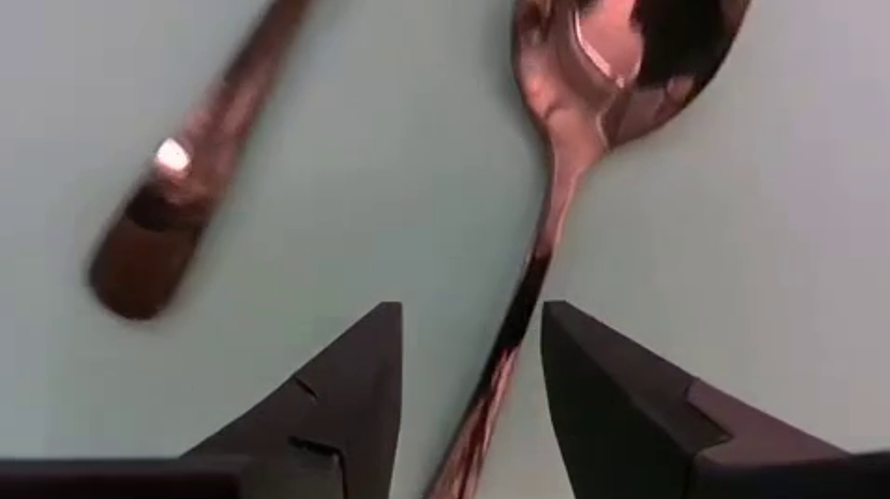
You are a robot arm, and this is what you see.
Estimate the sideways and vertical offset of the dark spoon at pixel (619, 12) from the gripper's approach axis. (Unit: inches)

right 1 / up 2

